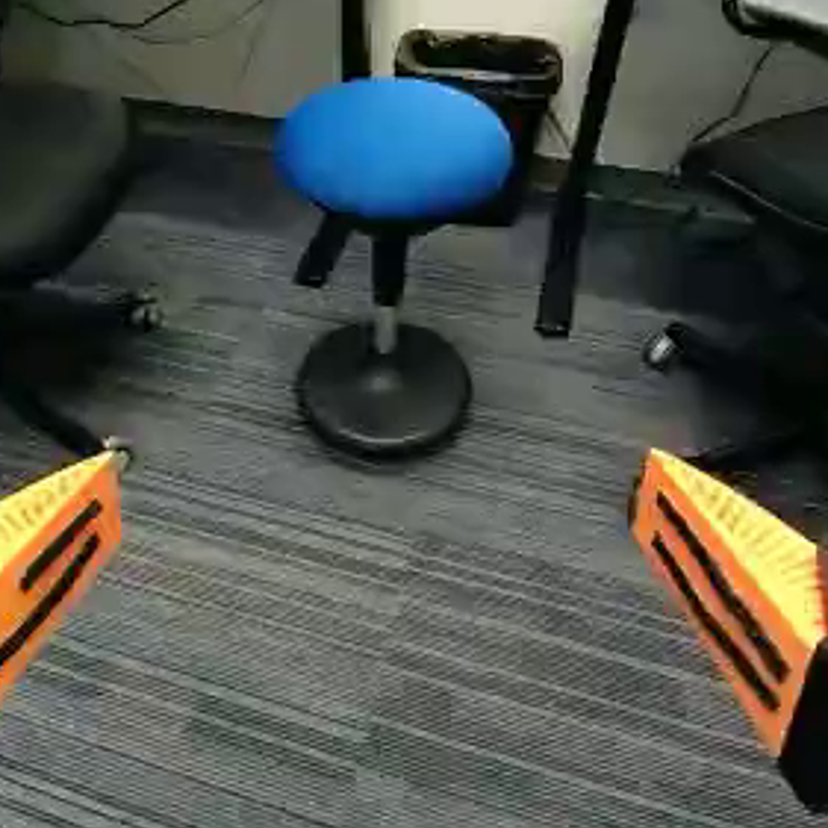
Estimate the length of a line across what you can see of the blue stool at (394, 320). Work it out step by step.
Physical size: about 60.3 cm
Endpoints: (394, 81), (394, 458)
Size in pixels = 458 - 81 = 377 px
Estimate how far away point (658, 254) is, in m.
1.70
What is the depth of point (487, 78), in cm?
154.0
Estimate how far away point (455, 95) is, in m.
0.99
